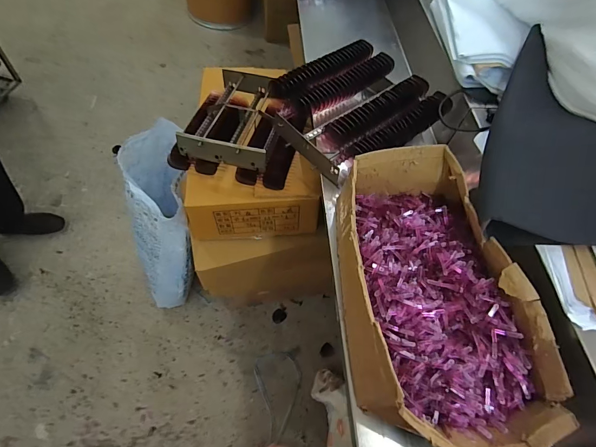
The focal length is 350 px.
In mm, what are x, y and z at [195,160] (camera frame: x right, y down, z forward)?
(-250, -154, 847)

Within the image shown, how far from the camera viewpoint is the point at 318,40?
102.3 cm

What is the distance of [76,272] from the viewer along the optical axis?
4.462 feet

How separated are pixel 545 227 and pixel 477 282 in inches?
5.30

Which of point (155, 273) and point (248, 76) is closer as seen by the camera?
point (248, 76)

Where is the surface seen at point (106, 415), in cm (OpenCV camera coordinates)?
(-62.8, 63.2, 116.8)

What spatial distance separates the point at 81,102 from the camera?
1.81m

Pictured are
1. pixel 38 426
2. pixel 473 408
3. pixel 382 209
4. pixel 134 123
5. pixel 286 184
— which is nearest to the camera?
pixel 473 408

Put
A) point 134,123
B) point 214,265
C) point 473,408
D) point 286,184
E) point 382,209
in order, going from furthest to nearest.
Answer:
point 134,123
point 214,265
point 286,184
point 382,209
point 473,408

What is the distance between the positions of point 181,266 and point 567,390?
3.105 feet

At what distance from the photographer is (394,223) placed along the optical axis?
0.64 meters

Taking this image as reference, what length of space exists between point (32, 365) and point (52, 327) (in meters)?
0.13

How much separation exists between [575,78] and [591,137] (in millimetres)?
143

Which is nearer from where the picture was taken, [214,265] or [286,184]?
[286,184]

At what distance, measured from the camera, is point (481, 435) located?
464 millimetres

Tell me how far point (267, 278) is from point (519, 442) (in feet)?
3.40

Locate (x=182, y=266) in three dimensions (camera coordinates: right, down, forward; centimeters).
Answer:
(-35.3, 13.1, 107.5)

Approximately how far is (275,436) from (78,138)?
1.57m

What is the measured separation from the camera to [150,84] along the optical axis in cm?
187.5

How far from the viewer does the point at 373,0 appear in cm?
115.9

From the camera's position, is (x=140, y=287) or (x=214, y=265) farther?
(x=140, y=287)

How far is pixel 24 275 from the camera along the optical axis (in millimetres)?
1338

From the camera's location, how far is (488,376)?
51.2cm
